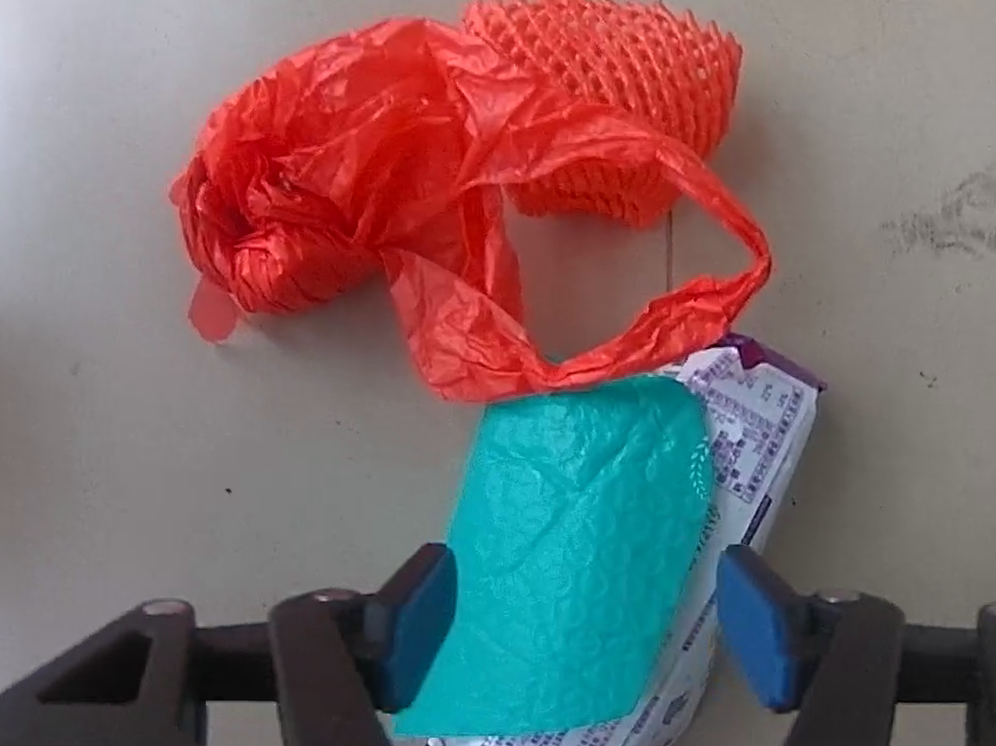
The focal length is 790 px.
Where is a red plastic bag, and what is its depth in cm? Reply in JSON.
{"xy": [377, 147], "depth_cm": 20.4}
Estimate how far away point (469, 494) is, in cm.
22.7
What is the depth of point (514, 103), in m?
0.202
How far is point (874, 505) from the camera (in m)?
0.279
